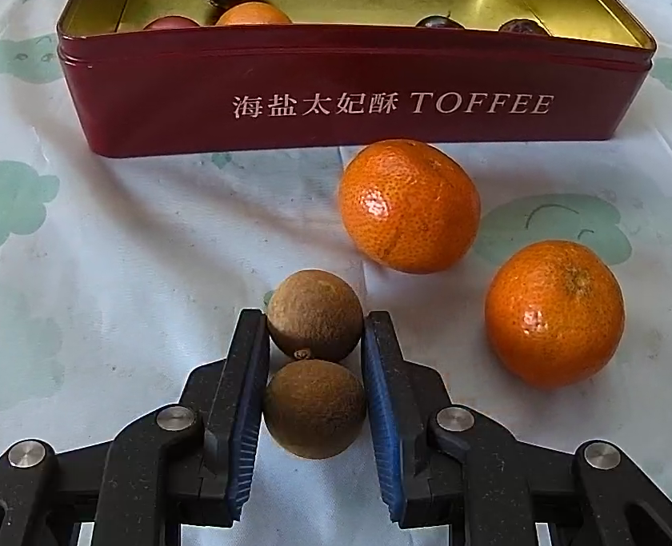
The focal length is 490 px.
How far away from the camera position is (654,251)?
0.168 meters

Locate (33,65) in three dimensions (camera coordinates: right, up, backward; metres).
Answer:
(-0.143, 0.093, -0.185)

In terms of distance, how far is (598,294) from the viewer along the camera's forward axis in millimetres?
120

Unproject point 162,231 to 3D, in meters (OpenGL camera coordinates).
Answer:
(-0.055, 0.012, -0.150)

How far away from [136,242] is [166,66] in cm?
5.6

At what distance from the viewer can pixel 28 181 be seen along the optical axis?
153 mm

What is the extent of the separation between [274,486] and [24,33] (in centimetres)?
24.3

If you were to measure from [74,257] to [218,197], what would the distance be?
52 mm

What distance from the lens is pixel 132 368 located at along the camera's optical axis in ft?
0.416

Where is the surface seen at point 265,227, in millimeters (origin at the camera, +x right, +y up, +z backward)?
(-23, 14, -156)

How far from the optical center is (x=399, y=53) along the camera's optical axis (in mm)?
143

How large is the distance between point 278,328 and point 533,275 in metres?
0.067

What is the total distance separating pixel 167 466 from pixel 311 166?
122 mm

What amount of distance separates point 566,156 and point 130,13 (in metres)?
0.221

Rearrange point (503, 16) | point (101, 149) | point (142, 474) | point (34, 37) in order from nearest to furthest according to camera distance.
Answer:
1. point (142, 474)
2. point (101, 149)
3. point (34, 37)
4. point (503, 16)

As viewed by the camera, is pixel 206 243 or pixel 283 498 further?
pixel 206 243

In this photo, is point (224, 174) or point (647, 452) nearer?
point (647, 452)

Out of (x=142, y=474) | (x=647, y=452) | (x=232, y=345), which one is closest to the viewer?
(x=142, y=474)

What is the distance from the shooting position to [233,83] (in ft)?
0.474

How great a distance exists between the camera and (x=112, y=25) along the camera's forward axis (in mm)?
191

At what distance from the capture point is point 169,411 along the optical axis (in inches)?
3.18

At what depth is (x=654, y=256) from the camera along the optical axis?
167 millimetres
